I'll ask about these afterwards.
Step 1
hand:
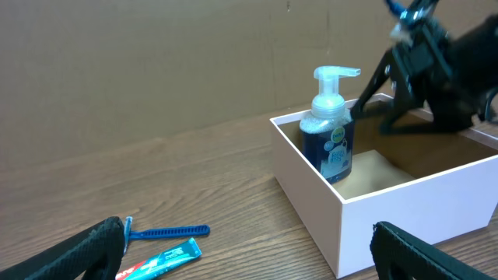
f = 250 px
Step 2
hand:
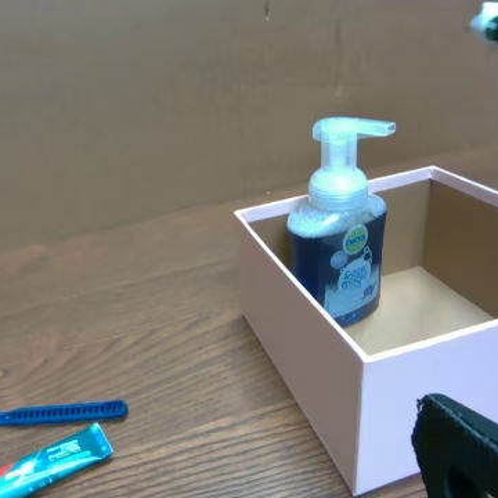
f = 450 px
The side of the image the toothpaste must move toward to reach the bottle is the right.
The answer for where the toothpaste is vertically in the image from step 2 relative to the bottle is down.
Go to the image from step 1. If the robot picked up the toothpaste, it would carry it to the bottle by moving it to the right in the frame.
